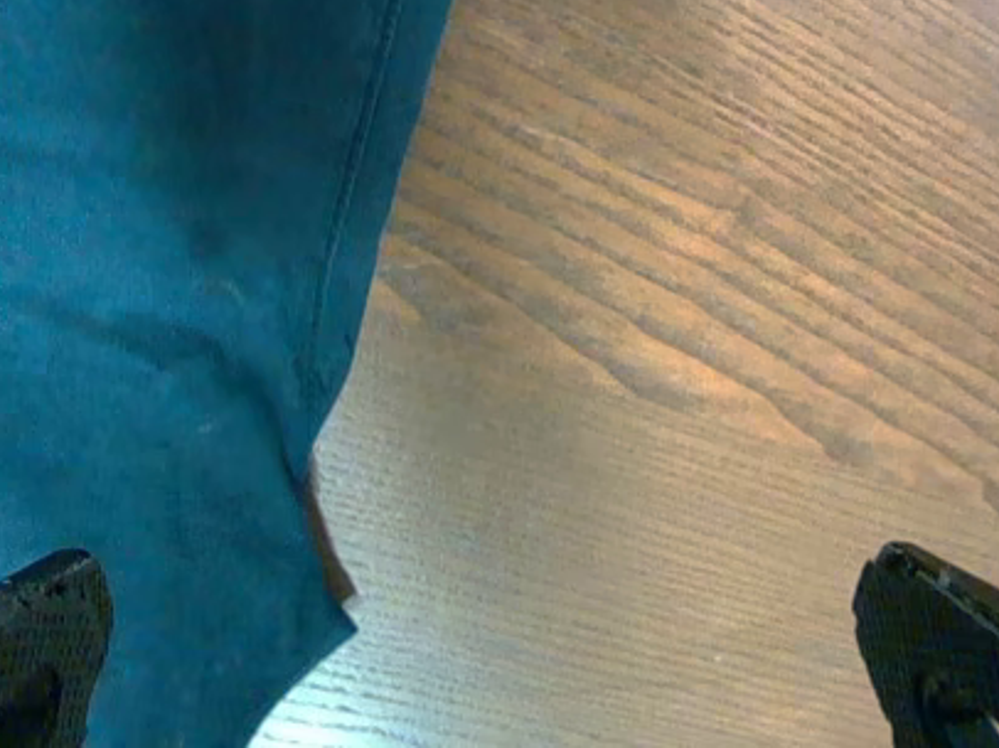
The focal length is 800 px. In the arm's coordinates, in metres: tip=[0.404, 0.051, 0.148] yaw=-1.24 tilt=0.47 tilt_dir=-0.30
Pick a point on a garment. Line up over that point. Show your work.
Garment: at (62, 70)
Where the gripper would land: (340, 378)
Offset right in the image ≈ -0.064 m
Offset up in the image ≈ 0.077 m
Image right, in the arm's axes = (cos(yaw), sin(yaw)) = (cos(-1.24), sin(-1.24)) = (0.325, -0.946)
Image up, in the arm's axes = (-sin(yaw), cos(yaw)) = (0.946, 0.325)
Move = offset right × image right + offset up × image up = -0.064 × (0.325, -0.946) + 0.077 × (0.946, 0.325) = (0.052, 0.086) m
Target = tip + move = (0.404, 0.051) + (0.052, 0.086) = (0.456, 0.137) m
Length of the move = √(0.052² + 0.086²) = 0.100 m
Already lined up (within 0.02 m)? 0.100 ≥ 0.02, so no
